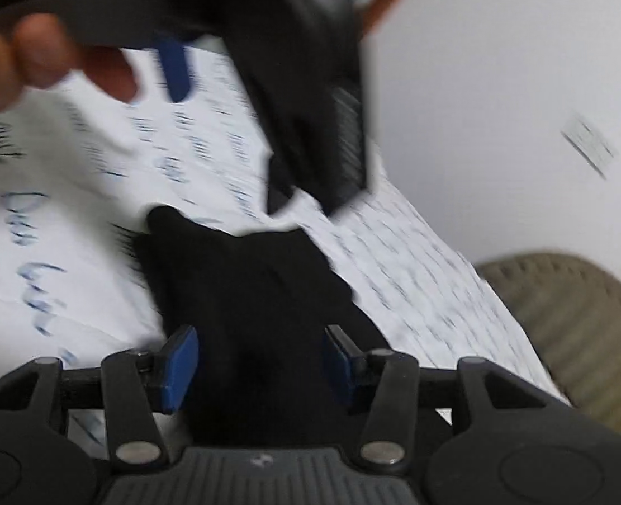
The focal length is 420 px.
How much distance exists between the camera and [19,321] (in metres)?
0.133

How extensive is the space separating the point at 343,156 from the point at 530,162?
1.162 metres

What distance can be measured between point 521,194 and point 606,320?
44.5 cm

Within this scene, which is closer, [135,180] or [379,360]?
[379,360]

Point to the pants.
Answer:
(251, 281)

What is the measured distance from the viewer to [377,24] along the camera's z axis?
1.225m

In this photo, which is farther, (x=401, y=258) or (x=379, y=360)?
(x=401, y=258)

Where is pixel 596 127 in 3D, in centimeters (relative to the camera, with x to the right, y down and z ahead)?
(85.3, -35.1, 97.0)

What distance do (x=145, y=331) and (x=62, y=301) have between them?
4.1 centimetres

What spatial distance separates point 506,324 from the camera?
2.331 ft

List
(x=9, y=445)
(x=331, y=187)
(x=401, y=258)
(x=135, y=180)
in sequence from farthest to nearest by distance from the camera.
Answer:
(x=401, y=258) → (x=135, y=180) → (x=331, y=187) → (x=9, y=445)

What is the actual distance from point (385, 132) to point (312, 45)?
1240 mm

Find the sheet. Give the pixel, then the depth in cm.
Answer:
(12,225), 15.7 cm

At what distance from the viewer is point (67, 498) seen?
0.042m

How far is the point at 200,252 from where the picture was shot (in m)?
0.215

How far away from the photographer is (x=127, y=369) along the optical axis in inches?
3.24

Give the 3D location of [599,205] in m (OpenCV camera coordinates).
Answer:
(0.840, -0.125, 0.983)

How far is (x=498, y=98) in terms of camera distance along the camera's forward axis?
1101 millimetres

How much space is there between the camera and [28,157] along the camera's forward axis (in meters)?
0.189
